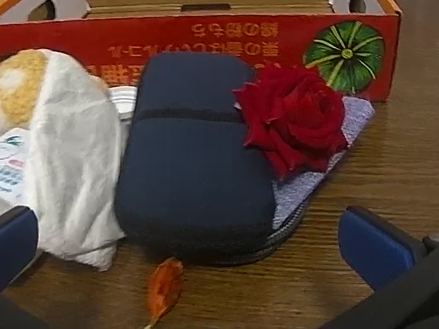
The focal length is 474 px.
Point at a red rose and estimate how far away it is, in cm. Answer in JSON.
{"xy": [292, 120], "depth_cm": 21.9}
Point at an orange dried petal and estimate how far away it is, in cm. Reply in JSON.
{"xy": [163, 285], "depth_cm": 19.8}
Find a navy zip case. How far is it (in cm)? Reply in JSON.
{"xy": [191, 158], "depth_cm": 21.8}
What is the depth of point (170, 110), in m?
0.242
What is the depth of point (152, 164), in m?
0.217
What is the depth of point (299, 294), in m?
0.196
